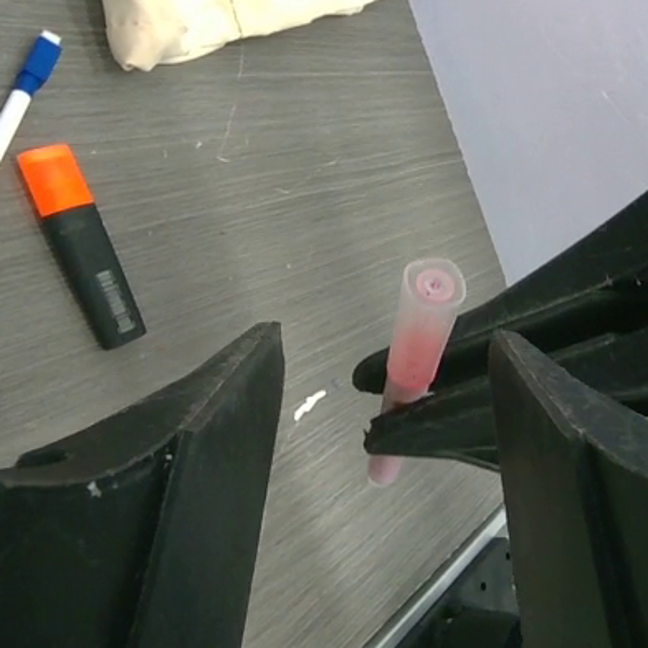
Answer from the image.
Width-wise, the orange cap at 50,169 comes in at 1 inch.
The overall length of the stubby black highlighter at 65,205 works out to 4 inches.
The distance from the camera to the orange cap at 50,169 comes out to 13 inches.
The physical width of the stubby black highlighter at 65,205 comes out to 1 inch.
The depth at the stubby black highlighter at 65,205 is 13 inches.
